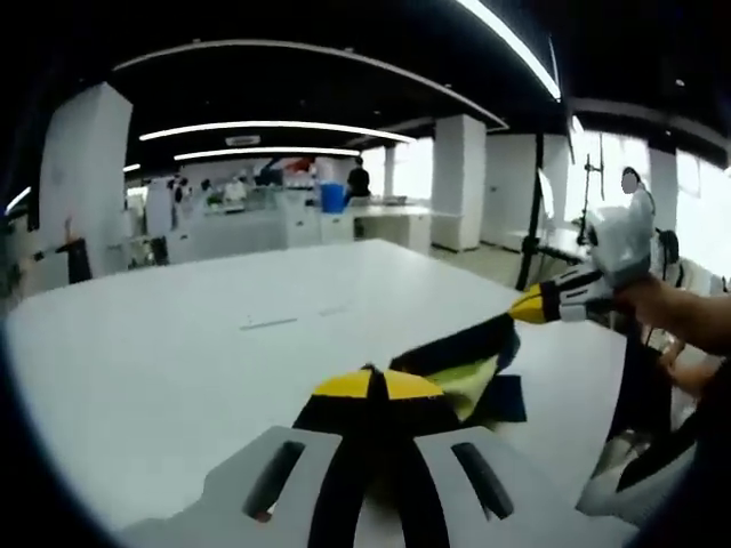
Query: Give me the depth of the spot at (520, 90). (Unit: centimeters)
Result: 236.8 centimeters
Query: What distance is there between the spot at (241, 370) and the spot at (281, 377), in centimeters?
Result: 7.2 centimeters
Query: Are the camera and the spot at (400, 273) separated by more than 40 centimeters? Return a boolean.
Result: True
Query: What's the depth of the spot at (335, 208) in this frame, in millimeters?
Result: 2688 millimeters
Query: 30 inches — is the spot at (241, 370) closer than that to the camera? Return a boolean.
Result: True
